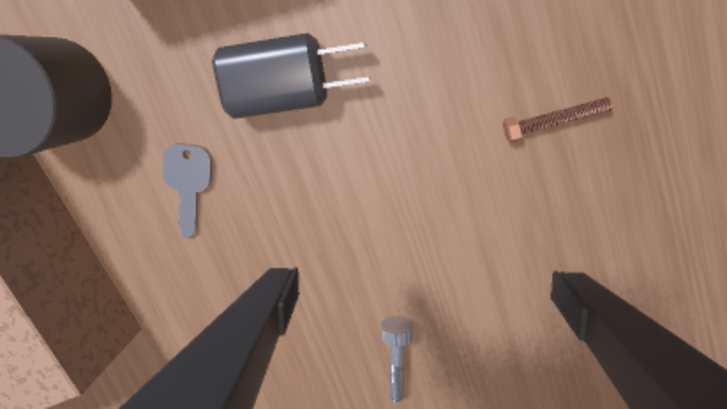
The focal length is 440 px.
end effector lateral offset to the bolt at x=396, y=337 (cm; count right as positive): -0.5
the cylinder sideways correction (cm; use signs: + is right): -13.7
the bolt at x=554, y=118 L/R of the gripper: right
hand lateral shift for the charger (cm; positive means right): -5.1
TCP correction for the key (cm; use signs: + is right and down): -9.5, -0.4
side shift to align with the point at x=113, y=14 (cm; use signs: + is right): -12.1
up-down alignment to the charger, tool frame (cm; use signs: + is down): -5.0
